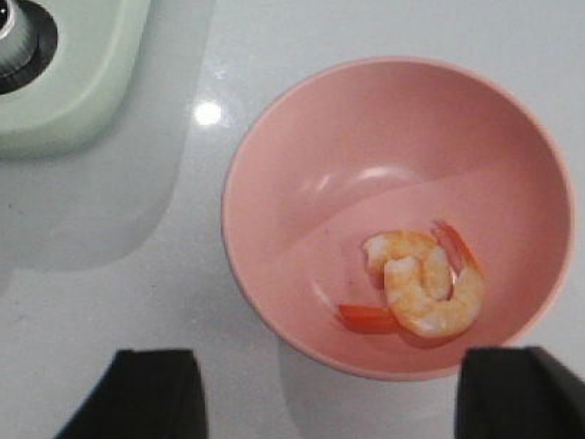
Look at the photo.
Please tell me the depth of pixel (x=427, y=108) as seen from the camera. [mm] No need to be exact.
Approximately 305 mm.
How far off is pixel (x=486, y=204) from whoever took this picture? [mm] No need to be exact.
Approximately 305 mm.
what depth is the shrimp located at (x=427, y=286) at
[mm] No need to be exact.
Approximately 298 mm.
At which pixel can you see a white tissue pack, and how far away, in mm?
No white tissue pack in this image.
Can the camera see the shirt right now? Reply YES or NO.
NO.
